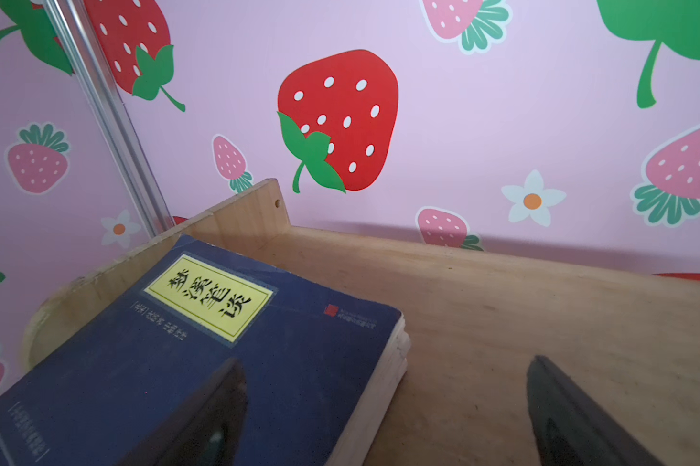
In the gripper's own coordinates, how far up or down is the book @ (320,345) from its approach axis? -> Down 4 centimetres
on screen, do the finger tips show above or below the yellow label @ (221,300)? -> Below
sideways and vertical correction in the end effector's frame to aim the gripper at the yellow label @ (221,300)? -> Left 9 centimetres and down 5 centimetres
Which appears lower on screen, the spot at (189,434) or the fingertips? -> The spot at (189,434)
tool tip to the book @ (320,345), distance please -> Approx. 7 centimetres
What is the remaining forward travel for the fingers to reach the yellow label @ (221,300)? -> Approx. 8 centimetres
